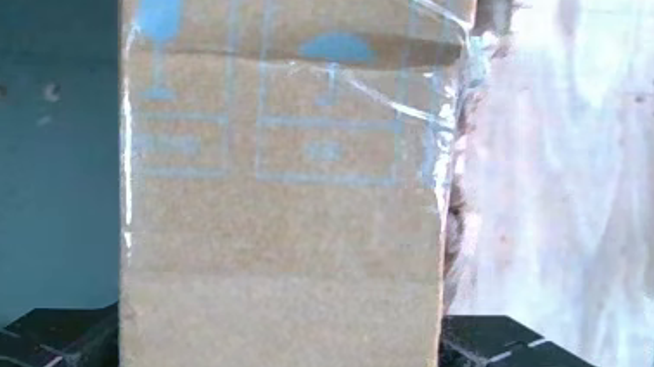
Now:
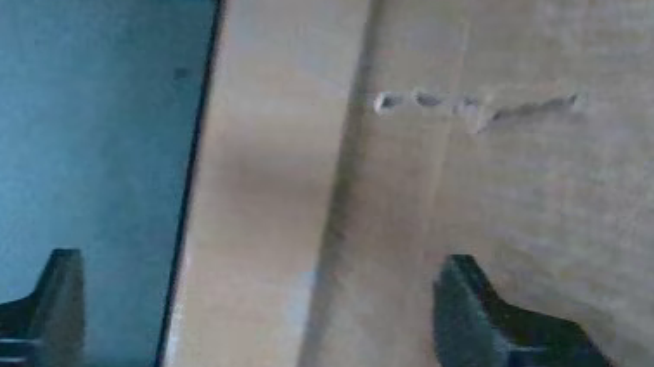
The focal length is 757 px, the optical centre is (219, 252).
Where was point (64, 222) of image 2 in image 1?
[114, 236]
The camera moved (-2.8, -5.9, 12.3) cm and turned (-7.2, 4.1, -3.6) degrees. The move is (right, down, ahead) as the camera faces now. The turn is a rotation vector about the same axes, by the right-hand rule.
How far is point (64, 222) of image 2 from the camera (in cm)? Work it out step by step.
Same point in image 1: (114, 236)
Lens distortion: small
Without the rotation = (114, 236) rotated by (7.2, -4.1, 3.6) degrees = (61, 131)
Disparity in y = 131 - 222 = -91 px
Pixels from centre = 131 - 252 = -121 px
Depth = (focal length * move down - pixels from centre * move ahead) / disparity = (757 * (-5.9) - (-121) * 12.3) / (-91) = (-4466.3 - (-1488.3)) / (-91) = -2978 / (-91) = 32.7 cm
